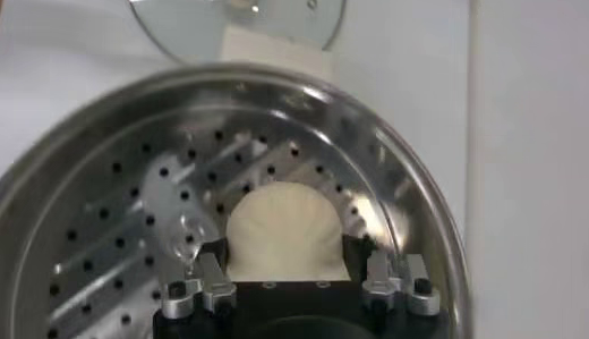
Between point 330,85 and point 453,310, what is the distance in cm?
16.4

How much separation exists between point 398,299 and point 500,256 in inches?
16.93

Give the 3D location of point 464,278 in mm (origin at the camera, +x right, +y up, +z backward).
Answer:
(109, -69, -247)

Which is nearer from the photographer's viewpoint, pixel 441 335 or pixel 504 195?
pixel 441 335

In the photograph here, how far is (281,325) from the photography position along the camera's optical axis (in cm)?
13.9

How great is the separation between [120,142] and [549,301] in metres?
0.58

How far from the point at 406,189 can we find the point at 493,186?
1.035ft

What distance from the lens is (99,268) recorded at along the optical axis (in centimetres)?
24.9

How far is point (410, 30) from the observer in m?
0.53

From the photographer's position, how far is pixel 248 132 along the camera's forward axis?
29.4 centimetres

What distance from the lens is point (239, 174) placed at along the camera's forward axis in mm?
289

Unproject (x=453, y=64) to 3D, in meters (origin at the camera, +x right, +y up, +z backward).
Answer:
(0.226, 0.151, -0.543)

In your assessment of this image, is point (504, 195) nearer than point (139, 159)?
No

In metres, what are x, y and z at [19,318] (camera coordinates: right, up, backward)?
(-0.175, -0.095, -0.227)

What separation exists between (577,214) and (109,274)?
622 millimetres

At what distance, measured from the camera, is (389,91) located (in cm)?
50.6

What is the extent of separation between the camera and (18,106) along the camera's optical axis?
37.2 cm

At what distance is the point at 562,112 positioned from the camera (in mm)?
550

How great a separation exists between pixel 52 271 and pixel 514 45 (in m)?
0.60

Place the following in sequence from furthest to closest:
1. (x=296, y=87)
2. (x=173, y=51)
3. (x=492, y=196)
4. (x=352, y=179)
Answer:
(x=492, y=196) → (x=173, y=51) → (x=352, y=179) → (x=296, y=87)

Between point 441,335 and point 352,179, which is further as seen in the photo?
point 352,179

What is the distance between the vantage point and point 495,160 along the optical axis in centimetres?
52.3

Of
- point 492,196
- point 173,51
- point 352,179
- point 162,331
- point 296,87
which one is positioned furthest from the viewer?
point 492,196
